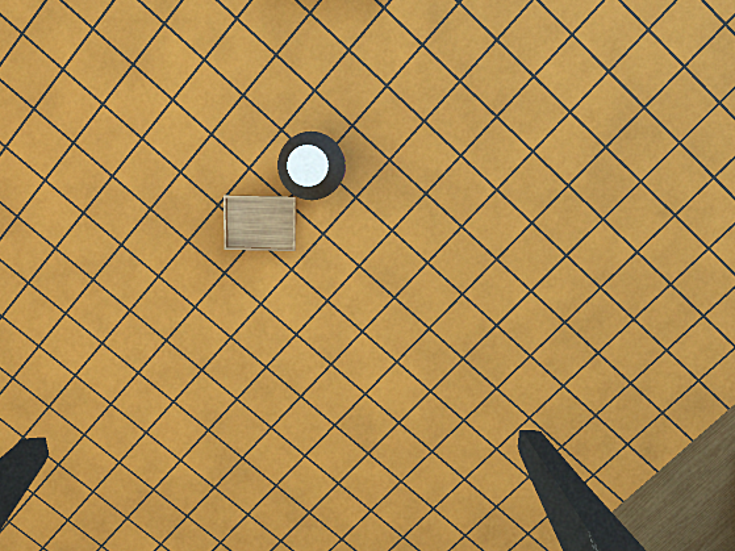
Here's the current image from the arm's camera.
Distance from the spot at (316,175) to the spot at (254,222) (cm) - 15cm
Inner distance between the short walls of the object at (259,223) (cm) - 7cm
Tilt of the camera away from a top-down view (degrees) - 11 degrees
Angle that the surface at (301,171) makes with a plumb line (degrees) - 90 degrees
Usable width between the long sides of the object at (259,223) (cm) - 5cm
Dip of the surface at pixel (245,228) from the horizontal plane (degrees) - 0 degrees
